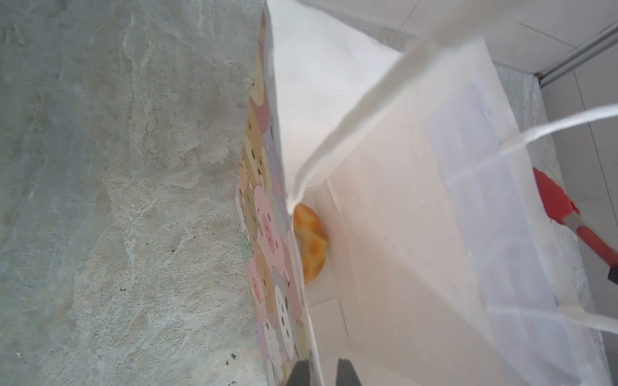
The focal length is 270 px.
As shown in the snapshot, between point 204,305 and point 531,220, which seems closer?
point 531,220

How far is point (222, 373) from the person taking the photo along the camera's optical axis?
280 mm

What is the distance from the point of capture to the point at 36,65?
1.029 ft

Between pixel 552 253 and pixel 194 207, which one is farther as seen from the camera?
pixel 194 207

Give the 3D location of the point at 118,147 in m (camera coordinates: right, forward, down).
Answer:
(-0.213, 0.315, -0.047)

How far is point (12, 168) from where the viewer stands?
279 millimetres

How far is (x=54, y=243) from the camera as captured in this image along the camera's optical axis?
27.0 centimetres

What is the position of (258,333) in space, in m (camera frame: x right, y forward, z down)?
(-0.058, 0.294, 0.152)

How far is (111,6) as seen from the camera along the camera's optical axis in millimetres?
360

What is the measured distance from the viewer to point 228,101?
376mm

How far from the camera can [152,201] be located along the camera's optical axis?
1.015 feet

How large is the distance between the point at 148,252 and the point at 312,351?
27.5cm

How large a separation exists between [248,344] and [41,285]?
0.21 m

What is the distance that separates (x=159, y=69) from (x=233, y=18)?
13.5cm

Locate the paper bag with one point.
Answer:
(407,235)

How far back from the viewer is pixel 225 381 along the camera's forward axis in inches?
10.97

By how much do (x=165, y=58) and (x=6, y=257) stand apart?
26.0 cm
